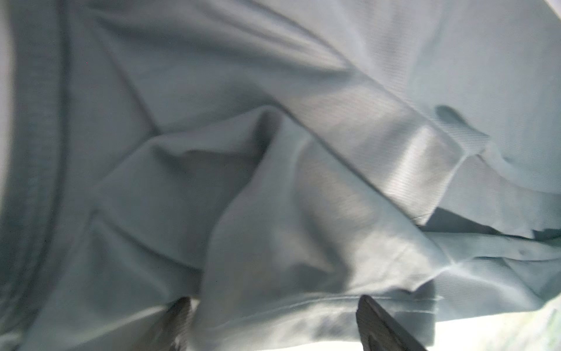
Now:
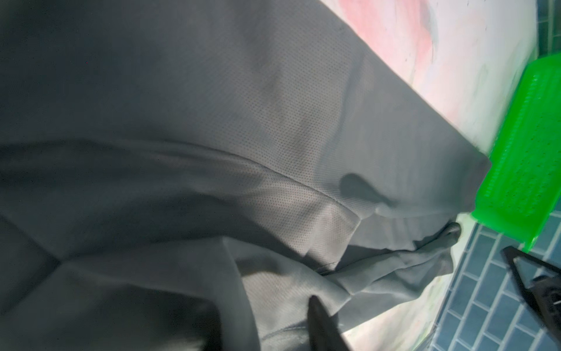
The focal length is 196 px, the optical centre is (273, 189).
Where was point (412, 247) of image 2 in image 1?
[529, 235]
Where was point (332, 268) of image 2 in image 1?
[422, 222]
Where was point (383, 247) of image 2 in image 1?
[486, 223]
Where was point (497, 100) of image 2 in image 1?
out of view
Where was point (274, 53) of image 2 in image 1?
out of view
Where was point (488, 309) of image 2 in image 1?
out of view
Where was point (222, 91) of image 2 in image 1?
out of view
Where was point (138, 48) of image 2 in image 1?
out of view
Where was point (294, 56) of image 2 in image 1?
out of view
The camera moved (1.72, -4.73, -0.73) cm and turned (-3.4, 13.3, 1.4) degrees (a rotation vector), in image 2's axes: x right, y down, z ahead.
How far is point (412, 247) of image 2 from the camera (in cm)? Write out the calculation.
Same point in image 1: (529, 235)
Lens distortion: small
Corrected for the turn = (529, 235) rotated by (3.4, -13.3, -1.4) degrees = (432, 210)
Parallax in y = 210 - 247 = -37 px
Pixels from centre = 210 - 189 = 21 px
Depth = (focal length * move down - pixels from centre * move ahead) / parallax = (196 * (-4.73) - 21 * (-0.73)) / (-37) = (-927.08 - (-15.33)) / (-37) = -911.75 / (-37) = 24.6 cm
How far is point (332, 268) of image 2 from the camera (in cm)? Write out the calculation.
Same point in image 1: (422, 222)
Lens distortion: small
Corrected for the turn = (422, 222) rotated by (3.4, -13.3, -1.4) degrees = (360, 204)
Parallax in y = 204 - 268 = -64 px
Pixels from centre = 204 - 189 = 15 px
Depth = (focal length * move down - pixels from centre * move ahead) / parallax = (196 * (-4.73) - 15 * (-0.73)) / (-64) = (-927.08 - (-10.95)) / (-64) = -916.13 / (-64) = 14.3 cm
